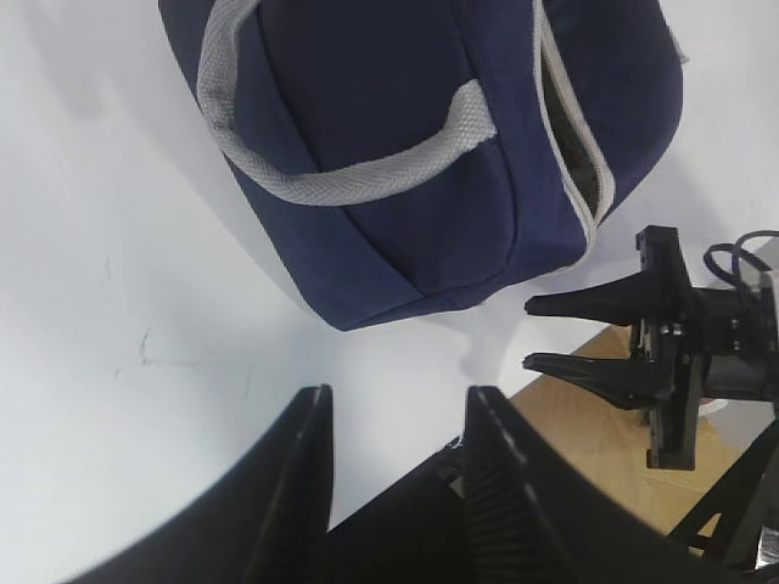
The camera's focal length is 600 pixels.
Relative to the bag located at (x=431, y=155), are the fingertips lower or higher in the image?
Lower.

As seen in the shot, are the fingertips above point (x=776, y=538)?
Yes.

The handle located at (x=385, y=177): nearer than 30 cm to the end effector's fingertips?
Yes.

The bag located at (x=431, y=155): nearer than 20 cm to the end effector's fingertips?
Yes.

